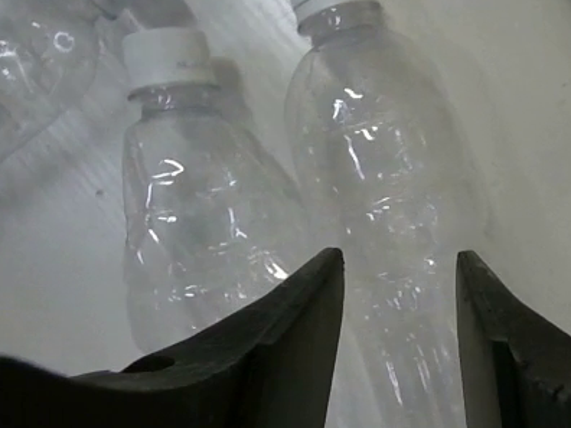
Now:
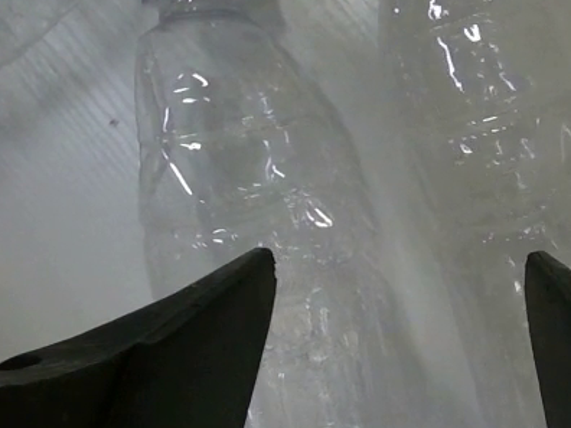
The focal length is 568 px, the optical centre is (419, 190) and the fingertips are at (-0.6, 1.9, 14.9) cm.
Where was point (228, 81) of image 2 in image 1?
[200, 160]
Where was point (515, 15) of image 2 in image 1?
[404, 119]
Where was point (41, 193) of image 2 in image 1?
[34, 255]
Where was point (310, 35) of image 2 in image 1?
[267, 121]
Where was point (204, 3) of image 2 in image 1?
[179, 102]
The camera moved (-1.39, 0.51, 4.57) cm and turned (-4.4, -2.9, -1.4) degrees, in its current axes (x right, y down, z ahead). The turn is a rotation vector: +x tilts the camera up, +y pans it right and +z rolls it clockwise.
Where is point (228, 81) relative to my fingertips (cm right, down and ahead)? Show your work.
Match in image 1: (200, 160)
Lens distortion: small
Corrected for the turn = (200, 160) rotated by (4.4, 2.9, 1.4) degrees = (232, 112)
Disparity in y = 112 − 81 = 31 px
Pixels from centre = 112 − 190 = -78 px
Depth = (focal length × move down − pixels from centre × move ahead) ÷ disparity = (568 × 0.51 − (-78) × 4.57) ÷ 31 = (289.68 − (-356.46)) ÷ 31 = 646.14 ÷ 31 = 20.8 cm
Right of the camera = (x − centre x) × depth ÷ focal length = (228 − 419) × 20.8 ÷ 568 = -7.0 cm
Down from the camera = (y − centre y) × depth ÷ focal length = (81 − 190) × 20.8 ÷ 568 = -4.0 cm
Offset = (right, down, depth) − fingertips = (-7.0, -4.0, 20.8) − (-0.6, 1.9, 14.9) = (-6.4, -5.9, 5.9) cm
Would the fingertips close on that exact spot? no
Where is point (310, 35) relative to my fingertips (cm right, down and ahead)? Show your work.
Match in image 1: (267, 121)
Lens distortion: small
Corrected for the turn = (267, 121) rotated by (4.4, 2.9, 1.4) degrees = (298, 74)
Disparity in y = 74 − 35 = 39 px
Pixels from centre = 74 − 190 = -116 px
Depth = (focal length × move down − pixels from centre × move ahead) ÷ disparity = (568 × 0.51 − (-116) × 4.57) ÷ 39 = (289.68 − (-530.12)) ÷ 39 = 819.8 ÷ 39 = 21.0 cm
Right of the camera = (x − centre x) × depth ÷ focal length = (310 − 419) × 21.0 ÷ 568 = -4.0 cm
Down from the camera = (y − centre y) × depth ÷ focal length = (35 − 190) × 21.0 ÷ 568 = -5.7 cm
Offset = (right, down, depth) − fingertips = (-4.0, -5.7, 21.0) − (-0.6, 1.9, 14.9) = (-3.4, -7.6, 6.1) cm
Would the fingertips close on that exact spot? no
